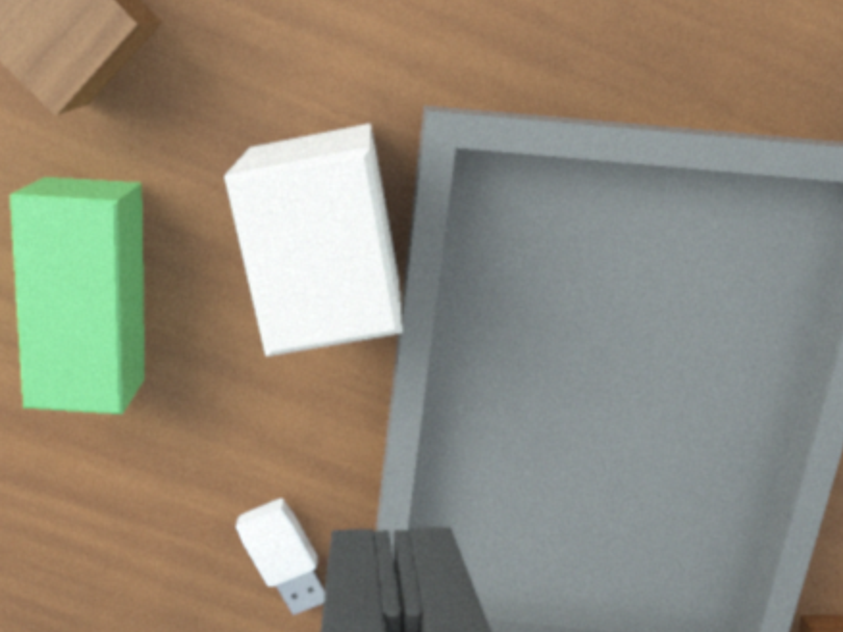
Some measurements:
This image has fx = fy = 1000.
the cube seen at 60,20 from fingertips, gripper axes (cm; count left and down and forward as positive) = +6.4, -5.6, +12.0
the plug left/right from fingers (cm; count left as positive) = +1.8
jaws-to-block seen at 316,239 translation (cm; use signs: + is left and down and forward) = +0.9, -1.6, +9.1
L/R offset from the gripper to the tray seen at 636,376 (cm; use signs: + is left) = -7.6
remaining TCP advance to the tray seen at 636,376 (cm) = 12.5
